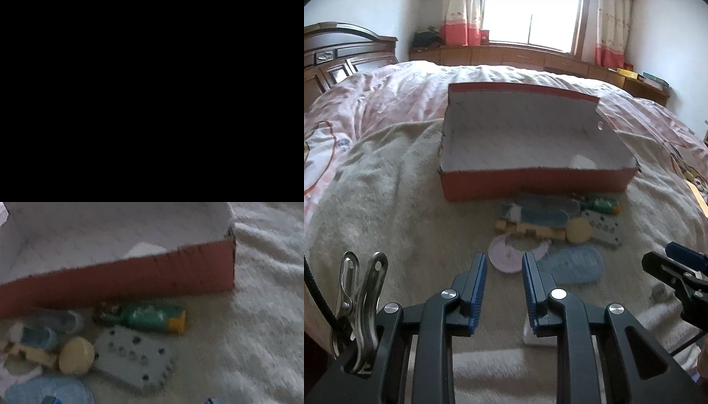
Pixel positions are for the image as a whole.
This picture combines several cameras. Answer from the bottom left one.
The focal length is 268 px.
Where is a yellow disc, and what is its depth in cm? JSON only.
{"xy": [76, 355], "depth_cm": 19.8}
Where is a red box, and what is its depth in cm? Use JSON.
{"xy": [106, 290], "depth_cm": 22.1}
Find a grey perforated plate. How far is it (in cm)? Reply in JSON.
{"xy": [134, 360], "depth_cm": 19.4}
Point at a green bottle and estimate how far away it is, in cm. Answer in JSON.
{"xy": [146, 316], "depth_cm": 21.1}
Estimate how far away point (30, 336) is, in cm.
23.0
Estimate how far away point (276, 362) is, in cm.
16.8
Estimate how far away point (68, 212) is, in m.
0.336
